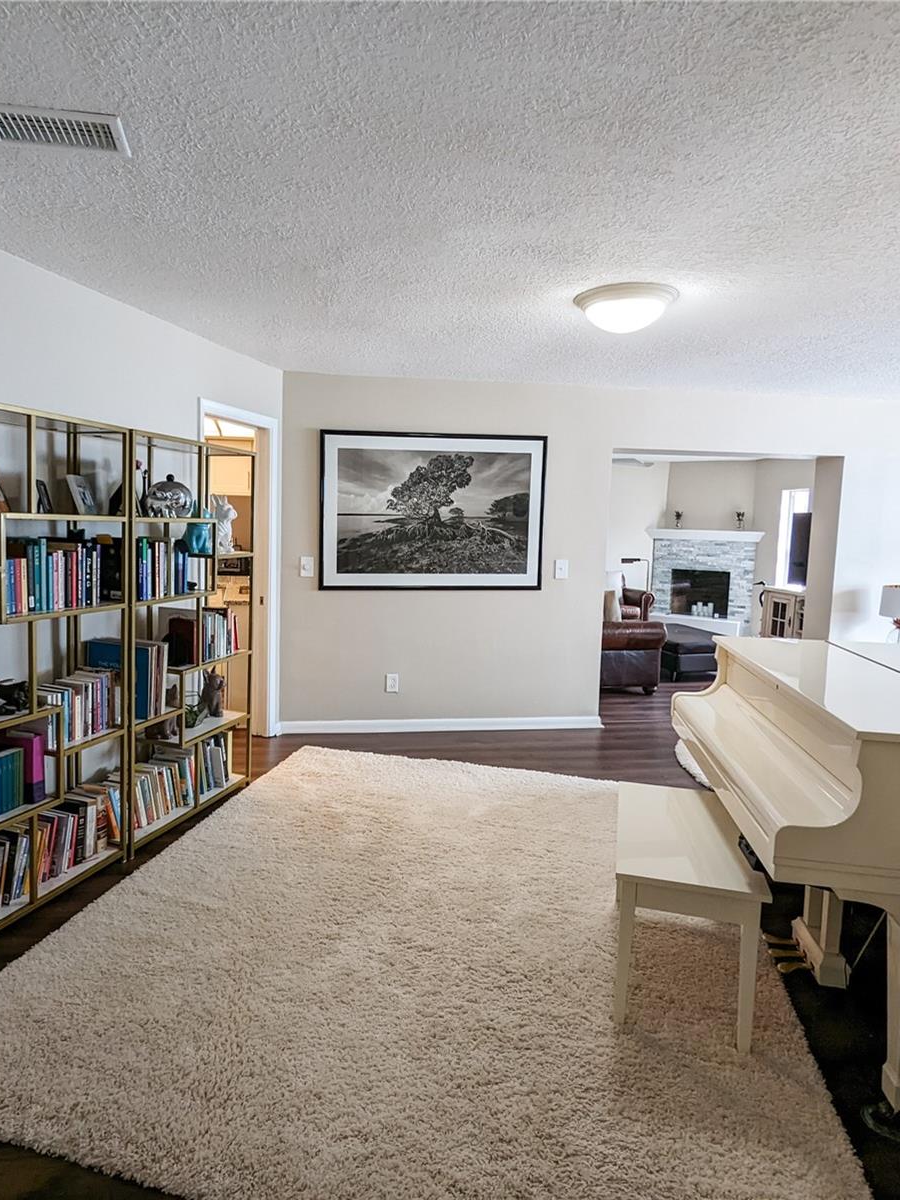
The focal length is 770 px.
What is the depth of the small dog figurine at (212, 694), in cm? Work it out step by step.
Edges: (216, 672), (210, 716)
Physical size ≈ 22.4 cm
Size in pixels = √((216 − 210)² + (716 − 672)²) = 44 px
Depth = focal length × physical size / size in pixels = 770 × 22.4 / 44 = 392.0 cm
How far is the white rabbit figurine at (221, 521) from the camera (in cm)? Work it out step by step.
Edges: (220, 495), (228, 554)
Physical size ≈ 30.3 cm
Size in pixels = √((228 − 220)² + (554 − 495)²) = 60 px
Depth = focal length × physical size / size in pixels = 770 × 30.3 / 60 = 388.9 cm
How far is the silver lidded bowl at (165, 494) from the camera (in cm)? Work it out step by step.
Edges: (141, 498), (196, 498)
Physical size ≈ 23.6 cm
Size in pixels = 196 − 141 = 55 px
Depth = focal length × physical size / size in pixels = 770 × 23.6 / 55 = 330.4 cm
